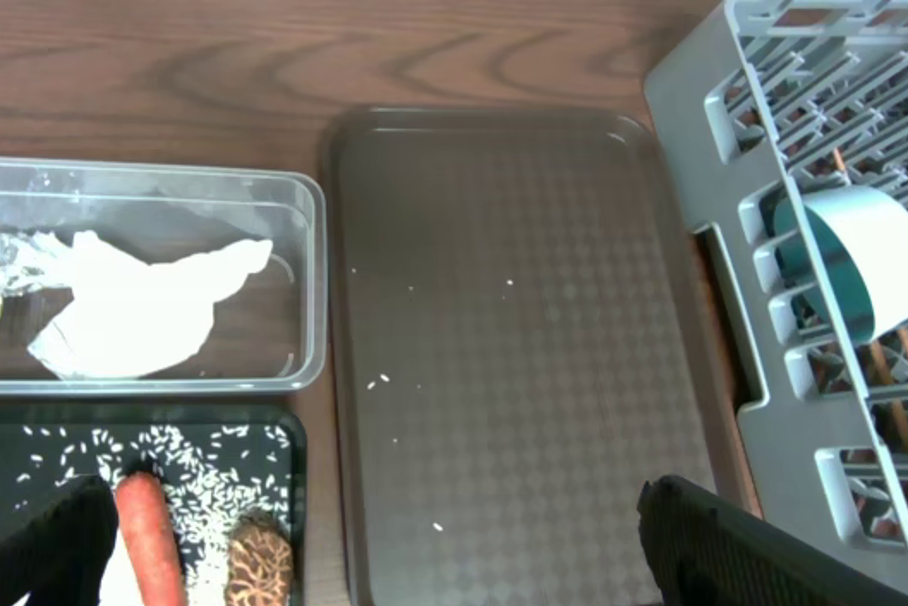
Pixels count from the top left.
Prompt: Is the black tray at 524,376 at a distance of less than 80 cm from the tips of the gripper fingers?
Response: yes

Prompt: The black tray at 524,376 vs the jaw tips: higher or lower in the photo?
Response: In the photo, the black tray at 524,376 appears higher than the jaw tips.

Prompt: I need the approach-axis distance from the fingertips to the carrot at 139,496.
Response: Projected onto the approach axis, the distance from the fingertips to the carrot at 139,496 comes to 18 cm.

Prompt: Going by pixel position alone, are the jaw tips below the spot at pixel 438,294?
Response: Yes.

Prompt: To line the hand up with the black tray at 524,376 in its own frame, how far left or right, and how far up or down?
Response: The in-plane displacement from the gripper axis to the black tray at 524,376 amounts to 11 cm right and 16 cm down.

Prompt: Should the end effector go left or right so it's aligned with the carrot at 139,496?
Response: Aligning the TCP with the carrot at 139,496 requires a shift to the left.

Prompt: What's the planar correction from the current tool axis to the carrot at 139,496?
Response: To center the carrot at 139,496 on the tool axis, the gripper moves 15 cm left and 18 cm down.

